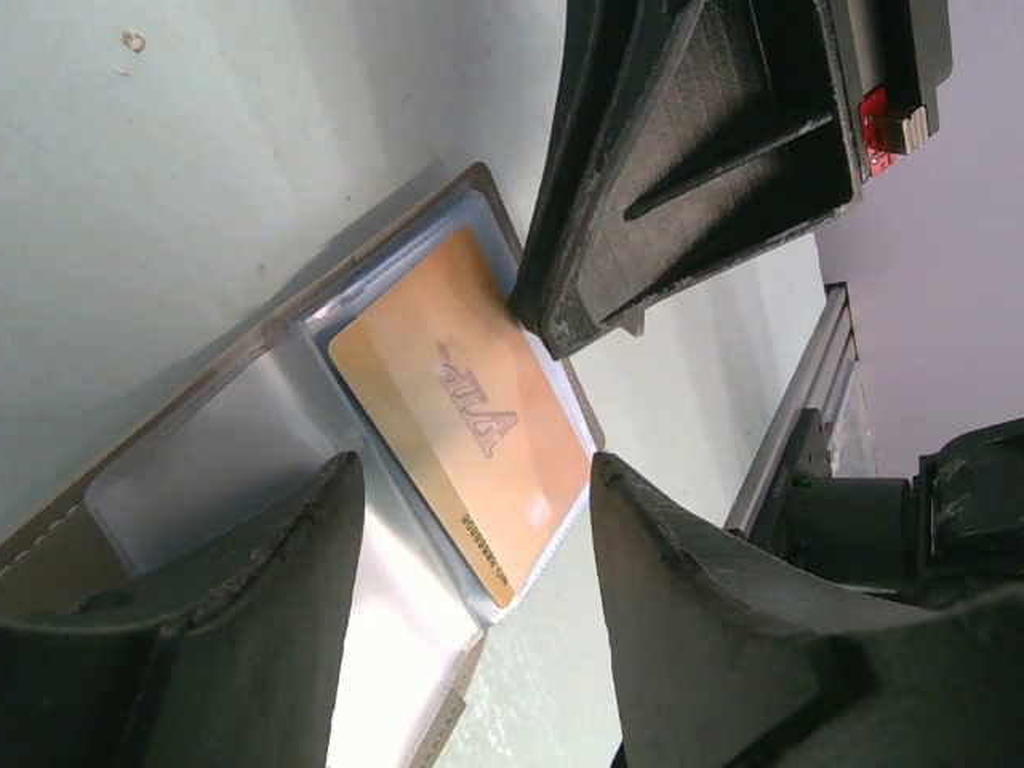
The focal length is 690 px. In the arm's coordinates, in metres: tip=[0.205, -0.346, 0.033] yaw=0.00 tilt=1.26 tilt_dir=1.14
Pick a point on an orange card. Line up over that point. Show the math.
Orange card: pixel (471, 408)
Spot straight below the gripper: (415, 470)
Gap right in the image ≈ 0.019 m
Gap up in the image ≈ 0.016 m
Image right, in the arm's axes = (cos(yaw), sin(yaw)) = (cos(0.00), sin(0.00)) = (1.000, 0.000)
Image up, in the arm's axes = (-sin(yaw), cos(yaw)) = (0.000, 1.000)
Move = gap right × image right + gap up × image up = 0.019 × (1.000, 0.000) + 0.016 × (0.000, 1.000) = (0.019, 0.016) m
Goal = tip + move = (0.205, -0.346) + (0.019, 0.016) = (0.224, -0.330) m
Distance to move = √(0.019² + 0.016²) = 0.025 m
Lined up before the move (within 0.02 m)? 0.025 ≥ 0.02, so no
